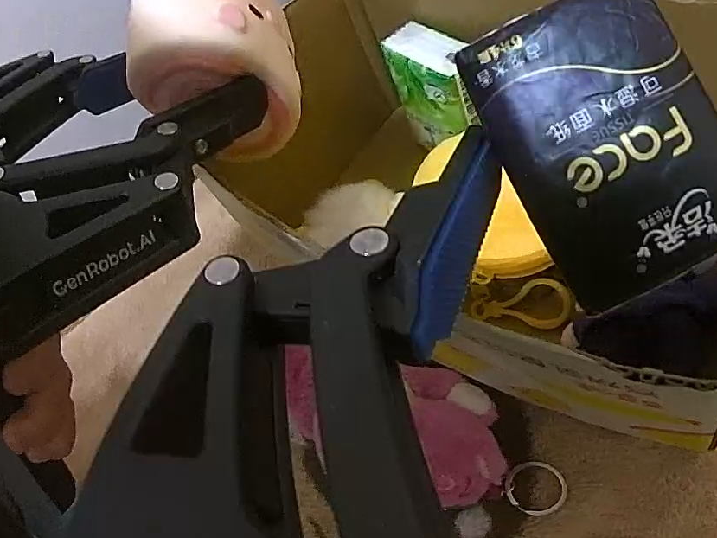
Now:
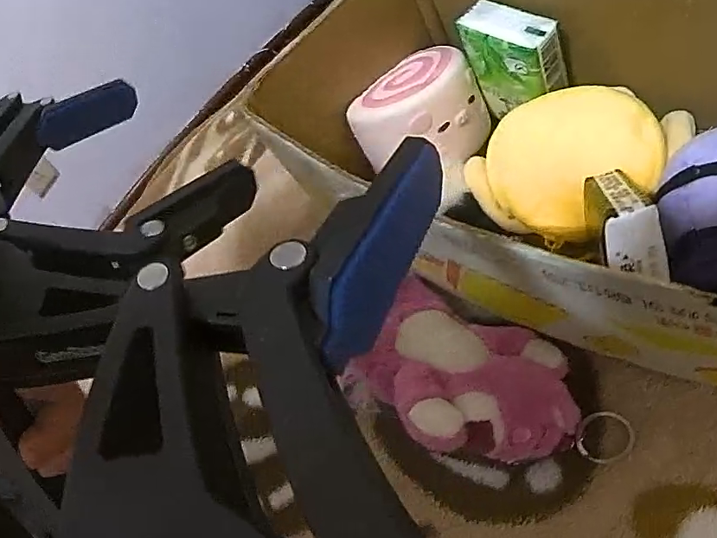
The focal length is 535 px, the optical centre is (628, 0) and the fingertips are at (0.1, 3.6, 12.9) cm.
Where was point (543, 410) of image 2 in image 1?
[468, 458]
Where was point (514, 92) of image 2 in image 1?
[435, 121]
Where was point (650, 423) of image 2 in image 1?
[587, 475]
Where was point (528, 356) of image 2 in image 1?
[454, 401]
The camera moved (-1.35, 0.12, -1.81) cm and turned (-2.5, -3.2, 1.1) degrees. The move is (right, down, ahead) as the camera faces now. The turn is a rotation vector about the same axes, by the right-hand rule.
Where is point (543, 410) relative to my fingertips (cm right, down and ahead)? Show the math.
Same point in image 1: (468, 458)
Lens distortion: too large to triangulate
Depth by eye ~ 15.3 cm
Right of the camera ~ -3.1 cm
Down from the camera ~ 15.2 cm
From the fingertips = (right, down, depth) - fingertips = (-3.1, 15.2, 15.3) - (0.1, 3.6, 12.9) = (-3.2, 11.6, 2.4) cm
Between the fingers? no
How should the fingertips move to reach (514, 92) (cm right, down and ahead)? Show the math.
Same point in image 1: (435, 121)
Lens distortion: too large to triangulate
Depth by eye ~ 27.1 cm
Right of the camera ~ -6.0 cm
Down from the camera ~ 4.8 cm
From the fingertips = (right, down, depth) - fingertips = (-6.0, 4.8, 27.1) - (0.1, 3.6, 12.9) = (-6.1, 1.2, 14.2) cm
Between the fingers? no
